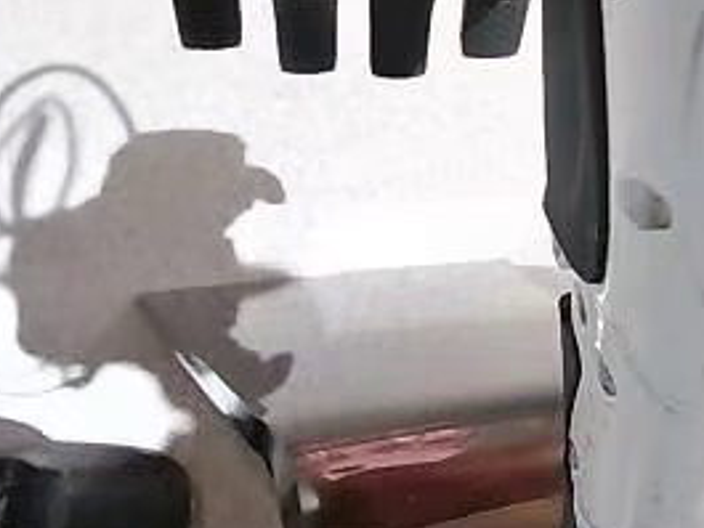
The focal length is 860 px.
The z-distance from the camera to pixel 410,470 is 0.20m.
Measured from the camera, pixel 62,149 is 0.51m away.
The camera sees pixel 174,205 at a depth of 0.53m.
The Euclidean distance from pixel 410,470 to pixel 524,136 measures 0.45m.
From the viewpoint of this photo, pixel 437,165 is 0.59m away.
The straight-line distance between pixel 174,205 and pixel 437,165 is 0.18m.
Relative to the camera, pixel 312,179 sits at a depth of 0.56m.
